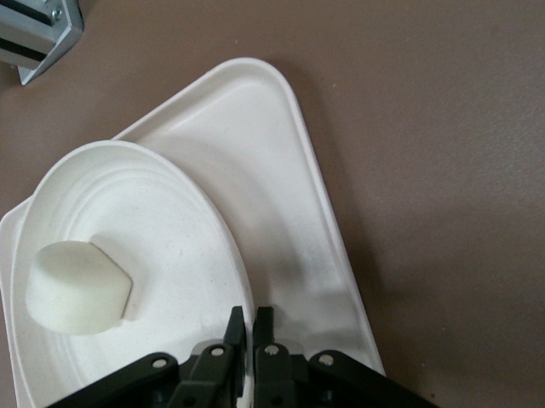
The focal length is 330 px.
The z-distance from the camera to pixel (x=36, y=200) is 202mm.
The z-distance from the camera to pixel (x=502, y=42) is 118mm.
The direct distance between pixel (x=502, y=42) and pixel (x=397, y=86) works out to 38mm.
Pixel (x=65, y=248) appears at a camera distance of 191mm.
